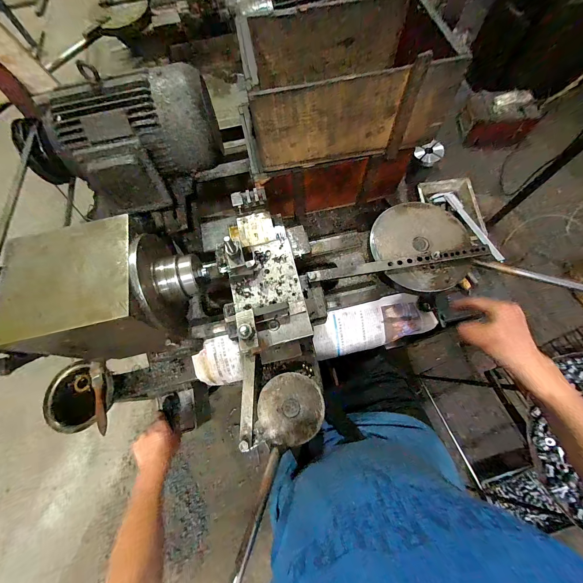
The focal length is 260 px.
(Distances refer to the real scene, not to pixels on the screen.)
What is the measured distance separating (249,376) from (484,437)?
120.5 centimetres

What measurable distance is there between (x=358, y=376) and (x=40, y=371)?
147.1 cm

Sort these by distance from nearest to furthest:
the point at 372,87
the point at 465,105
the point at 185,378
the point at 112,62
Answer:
1. the point at 372,87
2. the point at 185,378
3. the point at 112,62
4. the point at 465,105

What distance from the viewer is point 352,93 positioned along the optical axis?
42.8 centimetres

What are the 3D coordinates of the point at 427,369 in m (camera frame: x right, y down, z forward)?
(0.609, 0.347, 1.175)

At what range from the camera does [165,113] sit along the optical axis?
0.490 m

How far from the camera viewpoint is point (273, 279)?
43.4 cm

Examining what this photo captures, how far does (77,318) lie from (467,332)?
52.7cm

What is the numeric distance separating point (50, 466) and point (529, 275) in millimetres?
1879

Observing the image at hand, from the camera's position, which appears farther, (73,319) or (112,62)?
(112,62)

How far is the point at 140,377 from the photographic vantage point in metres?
0.594

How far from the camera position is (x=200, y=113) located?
0.509 meters

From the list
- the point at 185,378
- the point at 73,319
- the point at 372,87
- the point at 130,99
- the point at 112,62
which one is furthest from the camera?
the point at 112,62

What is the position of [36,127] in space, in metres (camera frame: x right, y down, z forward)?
(-0.503, -0.324, 0.519)

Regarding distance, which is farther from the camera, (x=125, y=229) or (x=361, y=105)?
(x=361, y=105)

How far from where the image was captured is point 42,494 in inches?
46.14

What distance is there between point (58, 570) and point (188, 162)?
178.3 centimetres

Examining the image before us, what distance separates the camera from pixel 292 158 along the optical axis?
1.677 ft

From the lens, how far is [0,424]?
3.623ft

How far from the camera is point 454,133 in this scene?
71.55 inches

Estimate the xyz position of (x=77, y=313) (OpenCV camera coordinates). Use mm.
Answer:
(-266, 28, 327)

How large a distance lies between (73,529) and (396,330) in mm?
1660

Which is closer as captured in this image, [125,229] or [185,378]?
[125,229]
